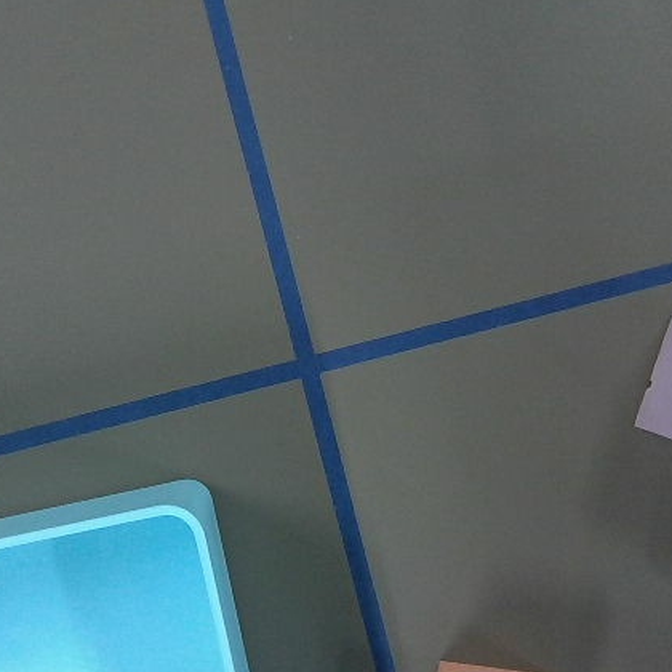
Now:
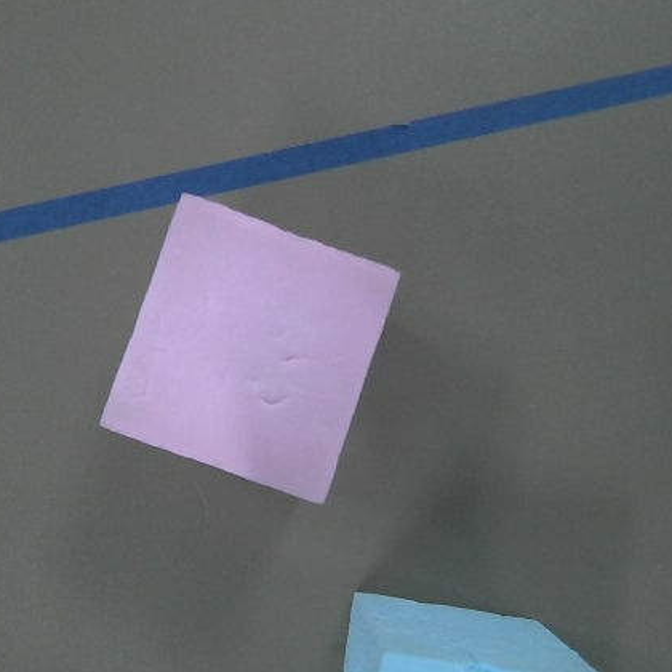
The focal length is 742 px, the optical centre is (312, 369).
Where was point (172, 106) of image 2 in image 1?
[655, 224]
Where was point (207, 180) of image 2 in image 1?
out of view
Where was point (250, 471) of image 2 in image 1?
out of view
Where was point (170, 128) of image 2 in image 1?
[654, 239]
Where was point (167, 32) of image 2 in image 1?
[653, 176]
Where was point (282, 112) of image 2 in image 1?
out of view
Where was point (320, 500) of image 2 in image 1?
out of view
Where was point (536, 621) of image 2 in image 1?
out of view
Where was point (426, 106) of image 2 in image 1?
out of view
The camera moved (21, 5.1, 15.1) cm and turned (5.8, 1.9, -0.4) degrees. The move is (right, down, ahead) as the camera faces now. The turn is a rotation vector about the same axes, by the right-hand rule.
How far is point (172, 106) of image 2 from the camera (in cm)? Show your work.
Match in image 1: (655, 224)
Lens distortion: small
Corrected for the turn = (655, 224) rotated by (-5.8, -1.9, 0.4) degrees = (622, 304)
Disparity in x = 622 - 172 = 450 px
Pixels from centre = 622 - 312 = 310 px
Depth = (focal length * move right - pixels from centre * move ahead) / disparity = (742 * 21 - 310 * 15.1) / 450 = (15582 - 4681) / 450 = 10901 / 450 = 24.2 cm
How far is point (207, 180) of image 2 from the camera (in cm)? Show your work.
Match in image 1: out of view, so can't triangulate
Estimated depth ~ 24.2 cm
